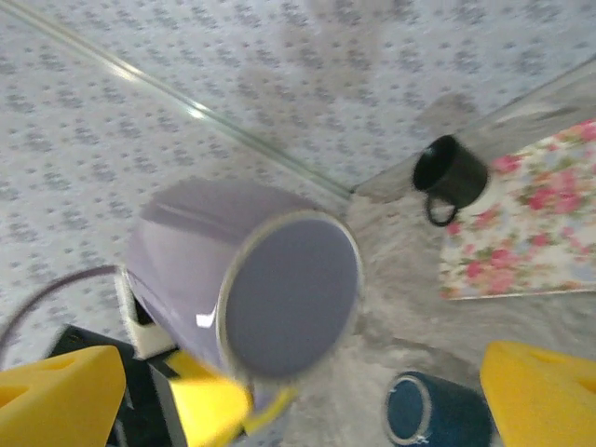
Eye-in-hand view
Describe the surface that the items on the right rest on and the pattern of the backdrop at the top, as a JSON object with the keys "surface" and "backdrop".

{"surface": "mottled grey", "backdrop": "pale with a repeating grey-blue floral-like pattern"}

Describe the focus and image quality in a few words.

Soft and somewhat blurry, low detail

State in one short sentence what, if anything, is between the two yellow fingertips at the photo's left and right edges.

The two yellow fingertips are apart and do not appear to be gripping anything.

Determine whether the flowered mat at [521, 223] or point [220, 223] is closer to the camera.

point [220, 223]

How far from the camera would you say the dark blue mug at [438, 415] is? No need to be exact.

~14 in

